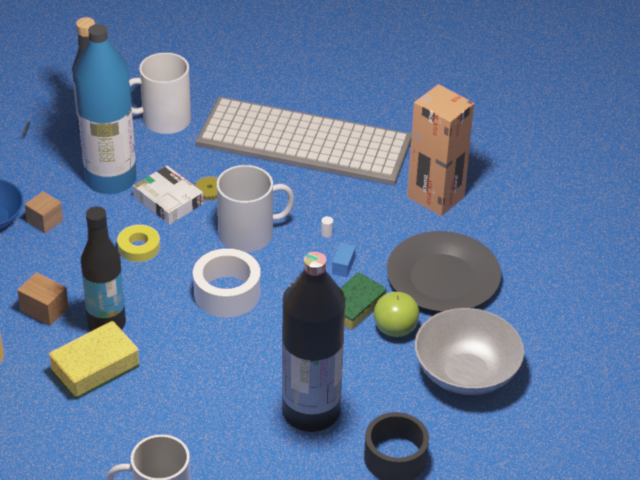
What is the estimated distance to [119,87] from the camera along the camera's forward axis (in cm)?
266.4

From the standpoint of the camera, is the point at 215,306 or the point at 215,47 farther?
the point at 215,47

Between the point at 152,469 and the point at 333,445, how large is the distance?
0.889ft

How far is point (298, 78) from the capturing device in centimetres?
304.5

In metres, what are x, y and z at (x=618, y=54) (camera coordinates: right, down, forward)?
(0.560, -0.348, 3.117)

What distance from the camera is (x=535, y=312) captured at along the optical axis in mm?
2624

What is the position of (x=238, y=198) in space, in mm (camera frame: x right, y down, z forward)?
(-135, -69, 2743)

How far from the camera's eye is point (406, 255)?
8.843 ft

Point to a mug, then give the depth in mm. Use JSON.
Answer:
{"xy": [248, 207], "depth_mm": 2643}

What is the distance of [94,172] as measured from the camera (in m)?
2.778

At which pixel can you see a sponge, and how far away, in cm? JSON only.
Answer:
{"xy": [94, 360], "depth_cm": 247.7}

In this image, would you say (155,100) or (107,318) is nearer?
(107,318)

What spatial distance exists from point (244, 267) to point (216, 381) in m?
0.218

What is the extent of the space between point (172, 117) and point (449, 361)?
706mm

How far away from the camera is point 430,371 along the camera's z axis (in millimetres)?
2457

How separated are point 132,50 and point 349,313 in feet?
2.631

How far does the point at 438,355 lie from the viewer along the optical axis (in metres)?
2.542

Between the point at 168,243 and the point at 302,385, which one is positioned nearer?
the point at 302,385

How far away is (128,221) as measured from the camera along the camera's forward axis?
2758mm
